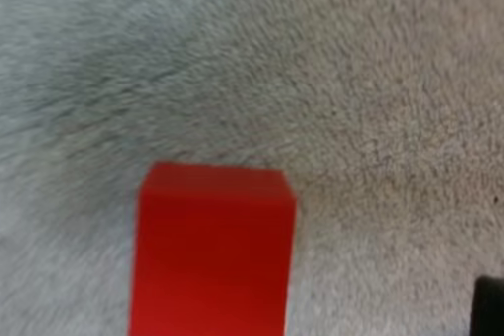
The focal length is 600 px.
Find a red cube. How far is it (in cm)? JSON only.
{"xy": [212, 255], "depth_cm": 15.3}
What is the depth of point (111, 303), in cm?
19.5
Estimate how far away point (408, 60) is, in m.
0.182
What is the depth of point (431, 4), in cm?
18.0
